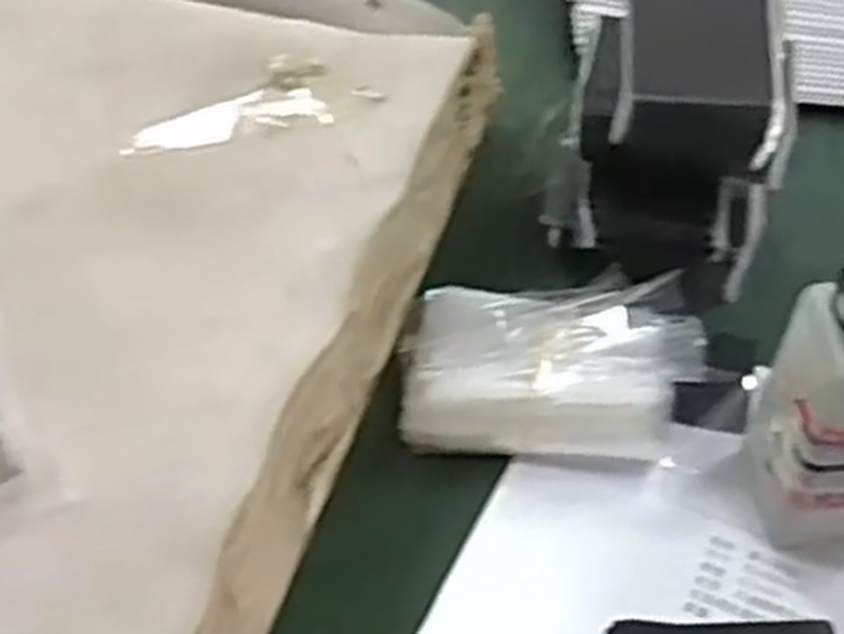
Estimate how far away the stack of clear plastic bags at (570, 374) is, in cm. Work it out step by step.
Endpoints: (401, 374), (703, 372)
True size ≈ 12.5 cm
Size in the image = √((703 − 401)² + (374 − 372)²) = 302 px
Focal length ≈ 1110 px
Depth = focal length × true size ÷ size in the image = 1110 × 12.5 ÷ 302 = 45.9 cm
